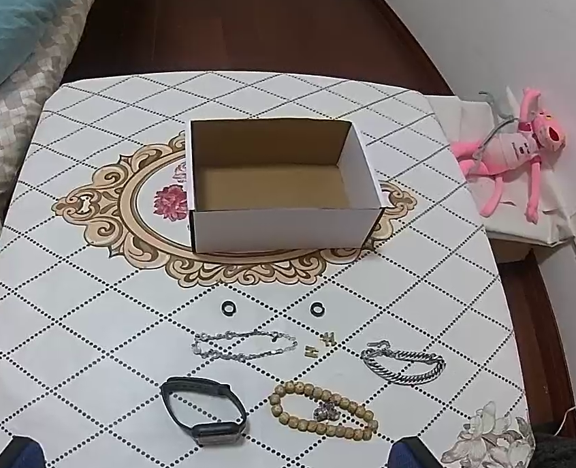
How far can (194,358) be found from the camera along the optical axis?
13.63 inches

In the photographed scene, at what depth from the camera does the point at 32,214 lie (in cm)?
39.8

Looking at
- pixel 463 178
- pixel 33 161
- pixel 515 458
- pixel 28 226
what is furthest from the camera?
pixel 463 178

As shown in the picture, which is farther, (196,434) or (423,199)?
(423,199)

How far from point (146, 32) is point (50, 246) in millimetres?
1298

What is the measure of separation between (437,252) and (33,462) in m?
0.446

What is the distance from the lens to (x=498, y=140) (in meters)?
0.905

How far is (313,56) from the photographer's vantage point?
1.414 m

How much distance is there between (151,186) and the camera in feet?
1.444

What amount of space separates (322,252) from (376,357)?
0.390ft

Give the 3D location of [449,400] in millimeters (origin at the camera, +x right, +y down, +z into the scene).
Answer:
(164, 152, 365)

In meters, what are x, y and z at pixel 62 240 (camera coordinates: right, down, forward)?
(-0.230, -0.001, 0.388)

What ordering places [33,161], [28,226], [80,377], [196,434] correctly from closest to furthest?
1. [196,434]
2. [80,377]
3. [28,226]
4. [33,161]

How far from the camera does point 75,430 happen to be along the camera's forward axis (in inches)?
11.43

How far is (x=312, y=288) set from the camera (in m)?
0.403

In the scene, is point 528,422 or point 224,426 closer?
point 224,426

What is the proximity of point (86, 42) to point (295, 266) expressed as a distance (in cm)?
138.6

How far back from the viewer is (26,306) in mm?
341

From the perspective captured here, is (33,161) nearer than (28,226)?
No

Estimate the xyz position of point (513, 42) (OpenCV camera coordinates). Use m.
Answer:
(0.633, -0.551, 0.949)

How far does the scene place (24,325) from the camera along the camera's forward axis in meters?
0.331

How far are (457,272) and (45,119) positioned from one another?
21.49 inches

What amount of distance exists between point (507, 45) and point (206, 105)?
0.933 m
